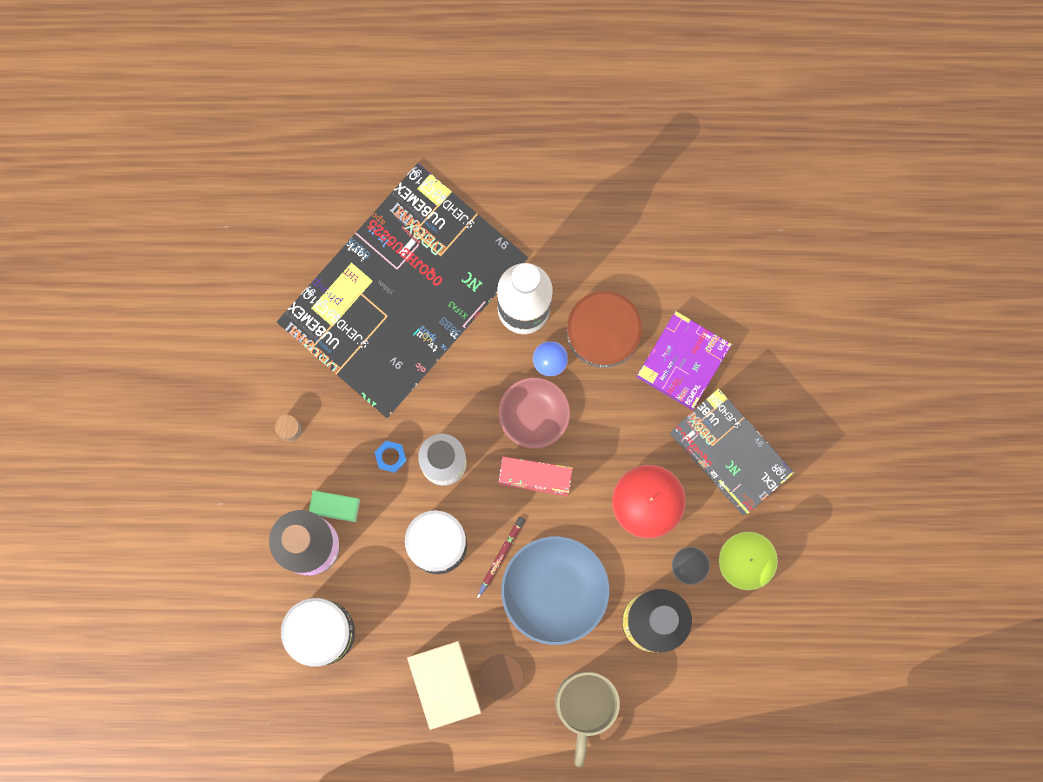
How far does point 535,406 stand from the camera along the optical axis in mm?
2685

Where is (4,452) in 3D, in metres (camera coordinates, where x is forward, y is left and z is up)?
(2.679, 0.588, -0.070)

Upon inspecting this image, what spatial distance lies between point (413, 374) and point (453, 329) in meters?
0.068

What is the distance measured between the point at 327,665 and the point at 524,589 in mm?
237

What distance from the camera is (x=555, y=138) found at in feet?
8.930

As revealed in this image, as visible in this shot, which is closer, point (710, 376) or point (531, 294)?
point (531, 294)

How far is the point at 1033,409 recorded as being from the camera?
2.693m

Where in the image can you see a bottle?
(304, 543)

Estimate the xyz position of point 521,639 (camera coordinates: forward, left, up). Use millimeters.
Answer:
(2661, 0, -281)

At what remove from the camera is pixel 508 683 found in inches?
103.75

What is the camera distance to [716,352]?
2.669 m

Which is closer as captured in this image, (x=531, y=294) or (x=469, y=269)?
(x=531, y=294)

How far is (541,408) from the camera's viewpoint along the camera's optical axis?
2685 millimetres

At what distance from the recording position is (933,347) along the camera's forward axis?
270.0cm

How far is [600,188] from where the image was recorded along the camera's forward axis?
106.94 inches

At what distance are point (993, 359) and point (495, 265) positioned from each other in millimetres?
580

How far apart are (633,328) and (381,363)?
28.9cm
